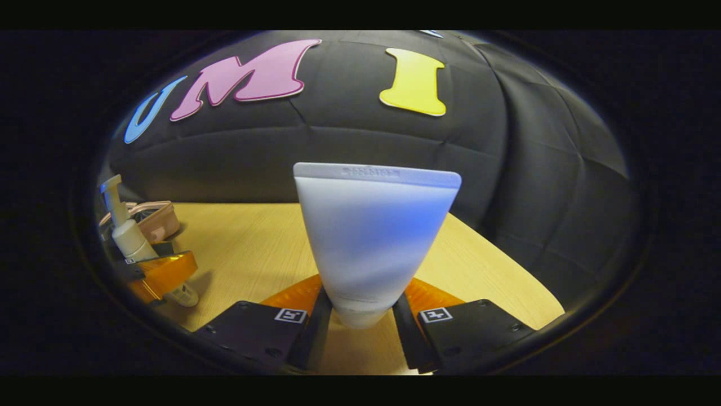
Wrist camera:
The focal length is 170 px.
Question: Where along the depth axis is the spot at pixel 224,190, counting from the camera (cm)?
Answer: The camera is separated from the spot at pixel 224,190 by 35.7 cm.

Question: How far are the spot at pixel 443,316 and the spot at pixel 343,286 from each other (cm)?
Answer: The distance of the spot at pixel 443,316 from the spot at pixel 343,286 is about 5.6 cm.

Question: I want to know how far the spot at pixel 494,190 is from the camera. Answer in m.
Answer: Measured from the camera, the spot at pixel 494,190 is 0.505 m away.

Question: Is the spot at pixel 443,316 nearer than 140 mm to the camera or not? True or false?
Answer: True

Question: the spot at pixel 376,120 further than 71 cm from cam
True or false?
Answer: False

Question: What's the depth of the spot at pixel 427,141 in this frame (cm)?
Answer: The distance from the camera to the spot at pixel 427,141 is 37.1 cm.

